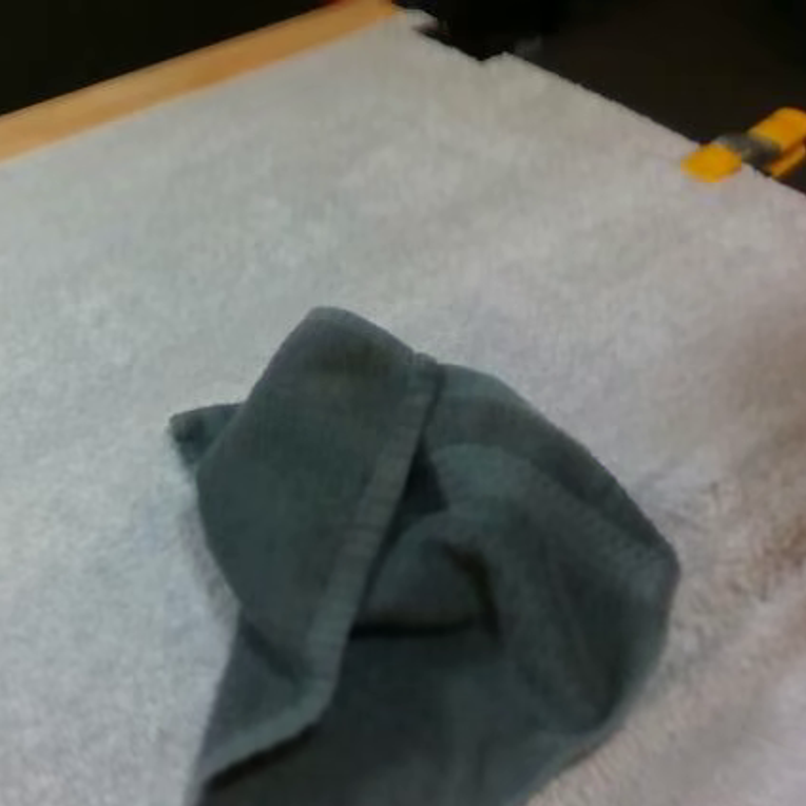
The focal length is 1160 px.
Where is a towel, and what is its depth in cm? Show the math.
Pixel: (451, 584)
Edge pixels: (241, 613), (670, 593)
Span in pixels = √((670 − 241)² + (613 − 593)²) = 429 px
Real span ≈ 17.1 cm
Depth = focal length × real span / span in pixels = 1160 × 17.1 / 429 = 46.2 cm
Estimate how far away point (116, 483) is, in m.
0.51
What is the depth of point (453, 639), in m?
0.46
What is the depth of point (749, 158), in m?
0.68
